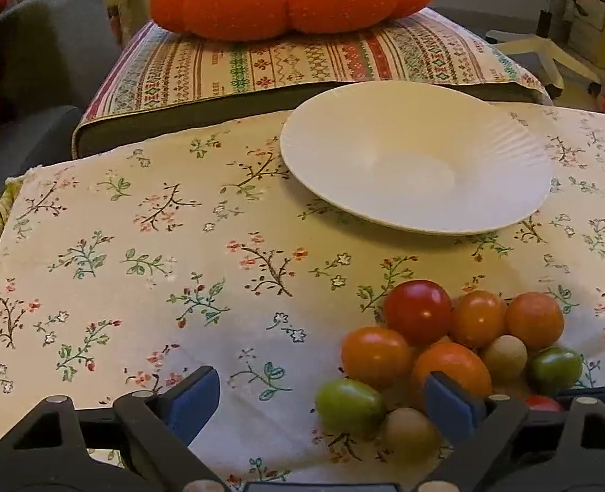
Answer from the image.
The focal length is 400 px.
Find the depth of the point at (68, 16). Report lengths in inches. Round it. 16
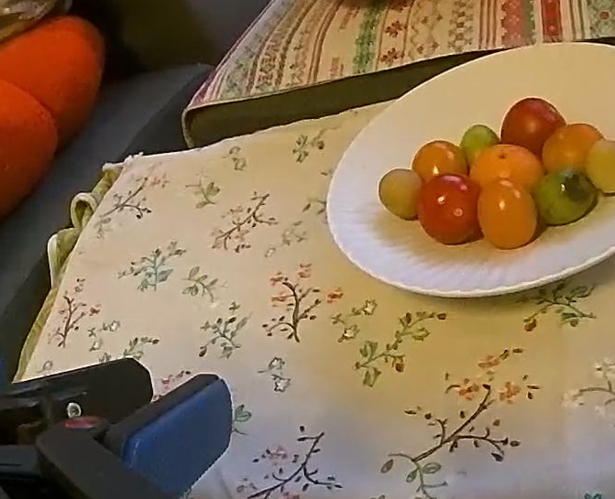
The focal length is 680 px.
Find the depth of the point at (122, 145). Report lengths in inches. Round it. 25
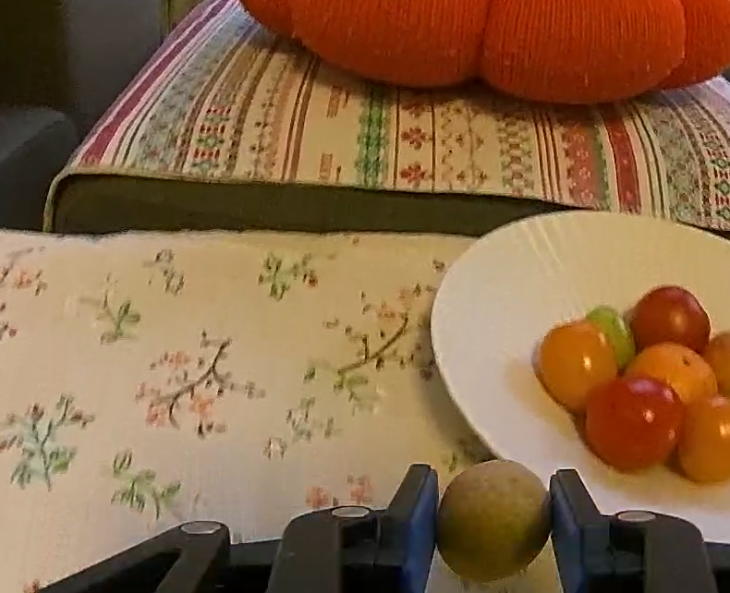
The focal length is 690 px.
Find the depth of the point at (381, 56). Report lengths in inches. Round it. 15
